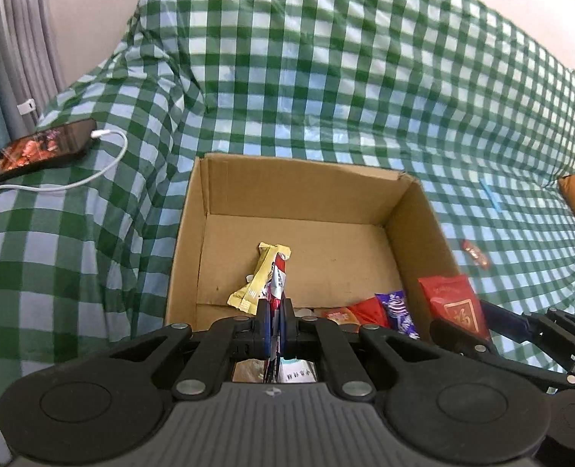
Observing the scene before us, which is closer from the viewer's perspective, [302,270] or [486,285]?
[302,270]

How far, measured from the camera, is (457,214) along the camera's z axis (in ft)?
1.670

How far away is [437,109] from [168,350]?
27.71 inches

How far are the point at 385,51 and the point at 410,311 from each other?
496mm

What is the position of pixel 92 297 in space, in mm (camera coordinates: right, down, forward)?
(-180, 59, 211)

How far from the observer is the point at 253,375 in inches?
10.02

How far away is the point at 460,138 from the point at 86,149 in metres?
0.783

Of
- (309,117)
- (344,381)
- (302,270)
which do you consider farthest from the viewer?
(309,117)

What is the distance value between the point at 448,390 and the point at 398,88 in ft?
2.044

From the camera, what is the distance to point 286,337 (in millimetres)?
99

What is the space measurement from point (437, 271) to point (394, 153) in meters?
0.365

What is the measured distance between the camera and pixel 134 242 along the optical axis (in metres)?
0.323

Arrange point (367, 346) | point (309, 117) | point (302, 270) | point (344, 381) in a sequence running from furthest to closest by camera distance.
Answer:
point (309, 117) > point (302, 270) > point (367, 346) > point (344, 381)

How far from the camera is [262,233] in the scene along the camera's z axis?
37.8 cm

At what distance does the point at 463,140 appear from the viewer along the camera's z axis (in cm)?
61.1

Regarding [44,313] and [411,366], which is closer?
[411,366]

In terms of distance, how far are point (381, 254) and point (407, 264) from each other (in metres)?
0.045

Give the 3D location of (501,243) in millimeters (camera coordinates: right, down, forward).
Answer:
(469, 20, 486)

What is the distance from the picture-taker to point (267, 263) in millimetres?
307

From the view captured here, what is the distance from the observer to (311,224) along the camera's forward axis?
402 millimetres

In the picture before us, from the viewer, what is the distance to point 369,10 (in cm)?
41.4

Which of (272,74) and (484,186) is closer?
(272,74)

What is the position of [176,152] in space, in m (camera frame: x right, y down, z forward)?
(-0.193, -0.142, 0.454)
